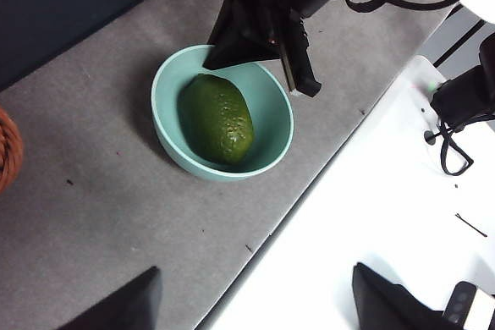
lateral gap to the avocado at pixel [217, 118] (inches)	1.4 to the left
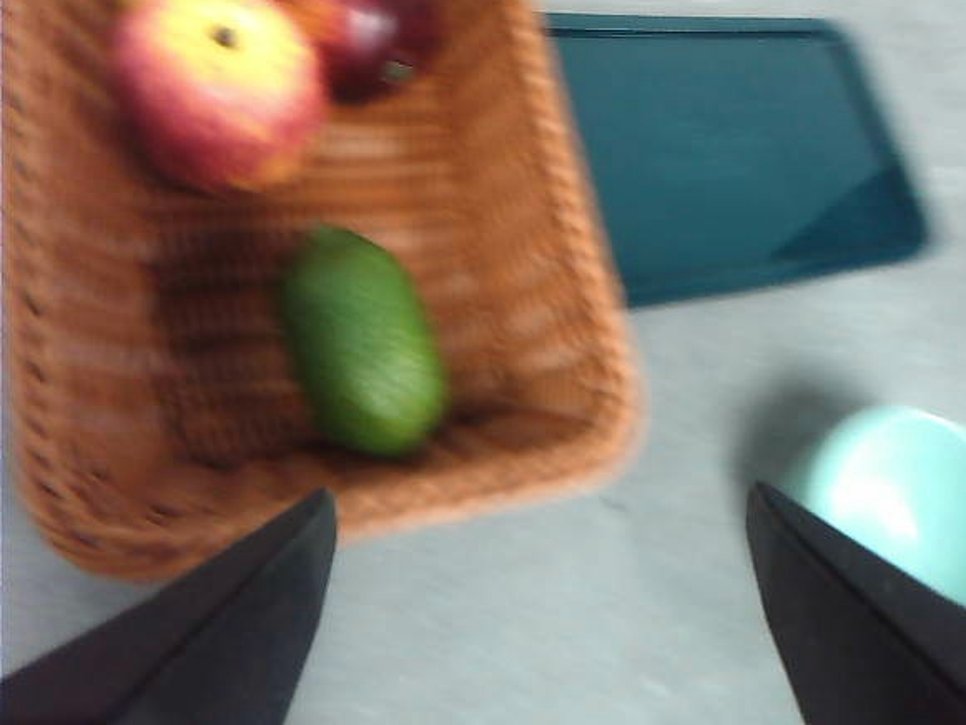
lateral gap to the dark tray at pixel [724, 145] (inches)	3.9 to the right
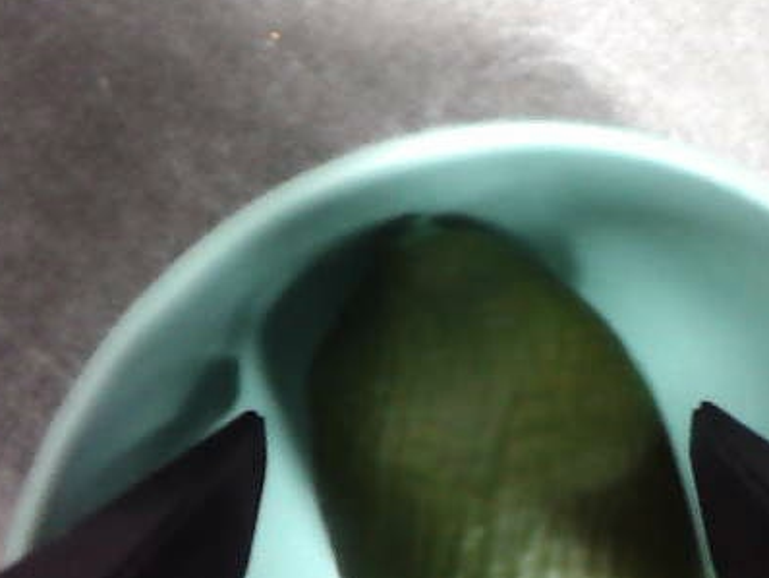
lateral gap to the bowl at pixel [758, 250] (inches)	1.5 to the right
